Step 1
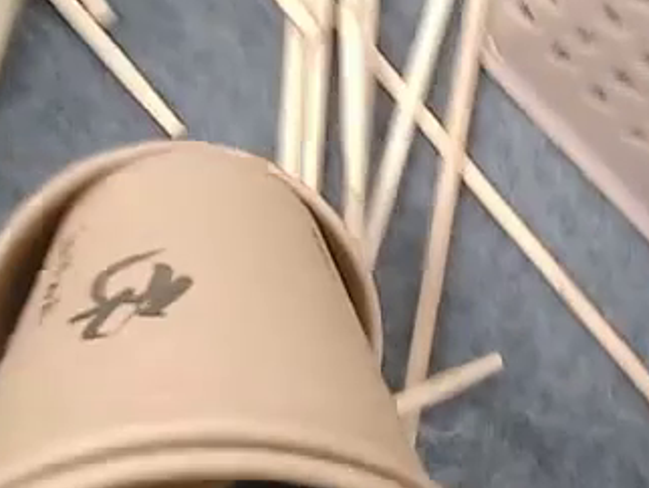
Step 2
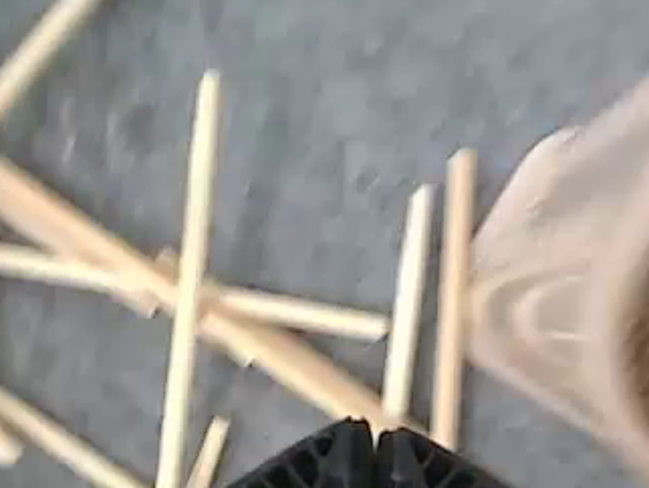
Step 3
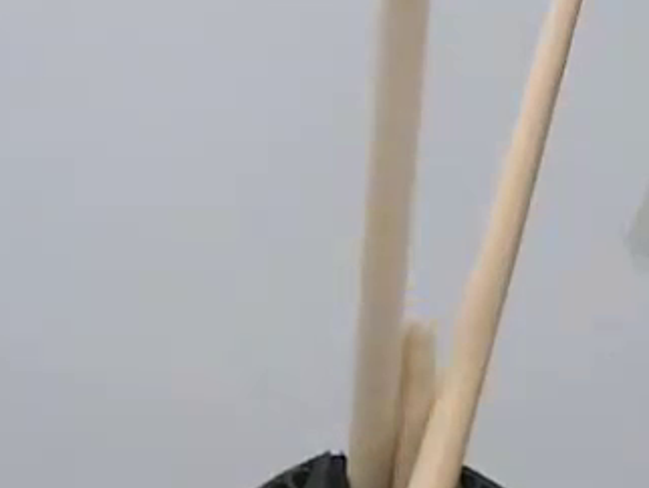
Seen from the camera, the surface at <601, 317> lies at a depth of 375 millimeters.
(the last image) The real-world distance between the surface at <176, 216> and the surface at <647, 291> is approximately 214 millimeters.
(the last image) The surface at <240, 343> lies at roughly 436 millimeters from the camera.
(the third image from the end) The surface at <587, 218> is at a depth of 282 millimeters.
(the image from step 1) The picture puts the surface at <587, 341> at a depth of 277 millimeters.
